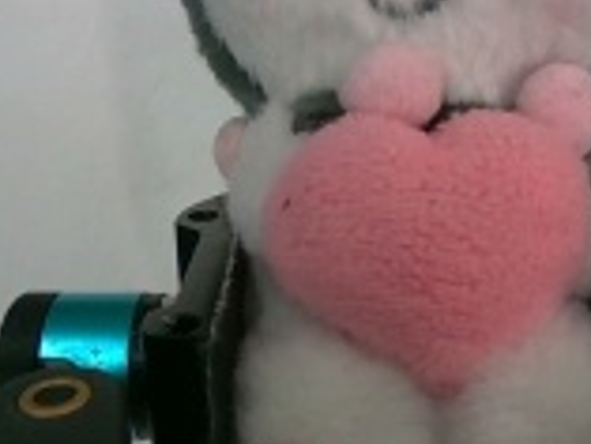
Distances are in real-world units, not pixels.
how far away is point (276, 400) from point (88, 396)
1.8 cm
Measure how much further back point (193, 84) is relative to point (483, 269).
15.2 cm
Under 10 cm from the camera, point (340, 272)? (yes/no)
yes
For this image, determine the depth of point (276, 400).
7.8 cm
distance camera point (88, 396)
7.0 cm
